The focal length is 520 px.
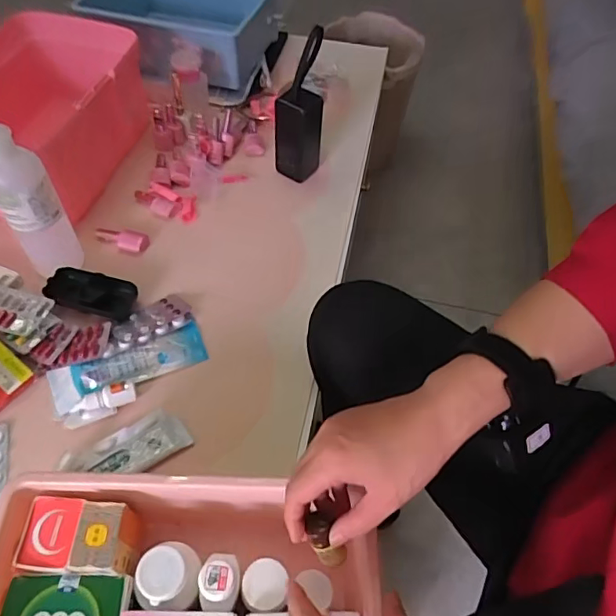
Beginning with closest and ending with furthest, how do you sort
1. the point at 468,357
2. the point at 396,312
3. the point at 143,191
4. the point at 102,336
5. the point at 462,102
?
1. the point at 468,357
2. the point at 396,312
3. the point at 102,336
4. the point at 143,191
5. the point at 462,102

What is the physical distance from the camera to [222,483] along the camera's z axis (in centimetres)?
43.4

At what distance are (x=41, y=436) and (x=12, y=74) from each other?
62.0 cm

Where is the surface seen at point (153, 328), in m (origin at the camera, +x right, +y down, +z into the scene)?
(-0.186, 0.025, 0.619)

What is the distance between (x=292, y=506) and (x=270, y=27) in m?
0.867

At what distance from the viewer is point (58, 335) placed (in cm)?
60.7

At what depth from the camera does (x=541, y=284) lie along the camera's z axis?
0.386 m

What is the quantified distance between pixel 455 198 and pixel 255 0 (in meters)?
0.718

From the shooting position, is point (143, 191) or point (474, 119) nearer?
point (143, 191)

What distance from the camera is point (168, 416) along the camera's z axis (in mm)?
571

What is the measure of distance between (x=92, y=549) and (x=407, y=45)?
3.441 feet

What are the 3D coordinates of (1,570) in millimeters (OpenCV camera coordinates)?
(-242, 207, 408)

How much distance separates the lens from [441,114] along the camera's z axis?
55.25 inches

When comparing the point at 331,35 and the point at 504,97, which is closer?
the point at 331,35

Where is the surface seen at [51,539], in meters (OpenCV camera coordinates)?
(-0.205, 0.185, 0.412)

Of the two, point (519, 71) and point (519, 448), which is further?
point (519, 71)

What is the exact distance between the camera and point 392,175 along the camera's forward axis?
1.345m

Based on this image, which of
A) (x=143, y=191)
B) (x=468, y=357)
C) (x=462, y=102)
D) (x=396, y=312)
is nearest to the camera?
(x=468, y=357)

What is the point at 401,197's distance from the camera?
1.393 metres

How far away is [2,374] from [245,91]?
602 millimetres

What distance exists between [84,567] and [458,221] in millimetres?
1270

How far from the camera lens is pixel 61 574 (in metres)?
0.406

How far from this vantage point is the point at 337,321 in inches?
22.08
